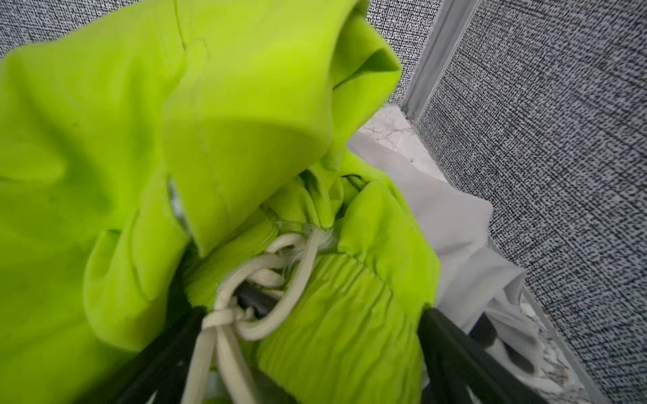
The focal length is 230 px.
Seen from the camera, the surface at column 58, row 122 lies at a depth of 8.4 centimeters.
The camera is separated from the surface at column 388, row 77 by 8.6 centimeters.
From the look of it, the surface at column 89, row 344 is 6.8 centimeters from the camera.
